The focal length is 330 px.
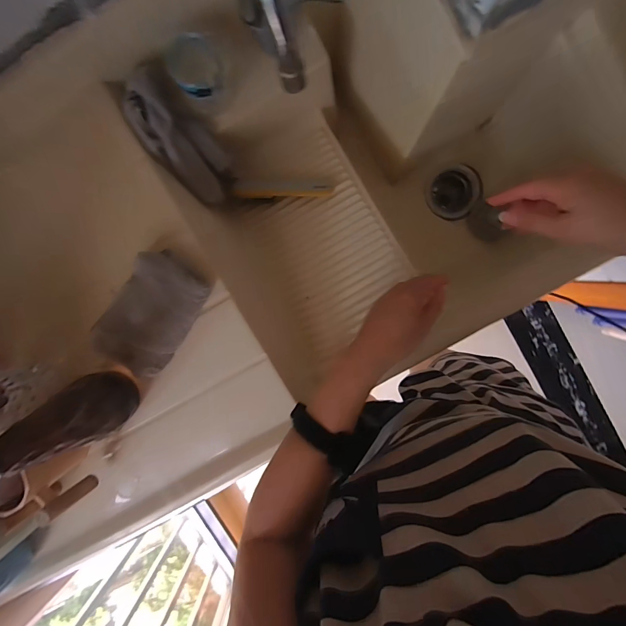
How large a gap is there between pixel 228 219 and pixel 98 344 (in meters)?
0.256

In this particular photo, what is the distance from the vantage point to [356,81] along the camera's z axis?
23.42 inches

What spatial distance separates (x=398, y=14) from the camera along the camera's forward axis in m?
0.435

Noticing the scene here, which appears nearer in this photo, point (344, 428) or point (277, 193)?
point (344, 428)

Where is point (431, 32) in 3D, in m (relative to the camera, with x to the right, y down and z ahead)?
(0.142, -0.337, 0.402)

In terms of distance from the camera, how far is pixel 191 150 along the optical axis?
0.475 m

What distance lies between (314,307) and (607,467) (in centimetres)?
38.0

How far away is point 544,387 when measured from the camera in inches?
52.17

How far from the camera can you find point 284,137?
0.523 meters

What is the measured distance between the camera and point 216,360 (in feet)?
1.531

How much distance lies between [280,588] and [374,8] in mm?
703

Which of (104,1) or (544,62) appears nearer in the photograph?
(104,1)

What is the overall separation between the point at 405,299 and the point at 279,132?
0.342m

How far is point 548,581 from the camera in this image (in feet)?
0.641

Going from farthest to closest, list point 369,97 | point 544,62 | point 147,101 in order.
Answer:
point 369,97 → point 544,62 → point 147,101

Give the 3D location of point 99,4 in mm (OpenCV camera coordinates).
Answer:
(-236, -341, 370)

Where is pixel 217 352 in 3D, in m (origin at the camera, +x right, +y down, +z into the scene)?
(-0.132, 0.055, 0.464)

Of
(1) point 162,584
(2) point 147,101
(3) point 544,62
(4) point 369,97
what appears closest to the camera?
(2) point 147,101

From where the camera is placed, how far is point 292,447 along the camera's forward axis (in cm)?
35.7

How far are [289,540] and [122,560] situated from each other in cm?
109.1

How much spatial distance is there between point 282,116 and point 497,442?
51.2cm

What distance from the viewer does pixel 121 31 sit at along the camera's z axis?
0.398 metres

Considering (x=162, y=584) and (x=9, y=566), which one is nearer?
(x=9, y=566)
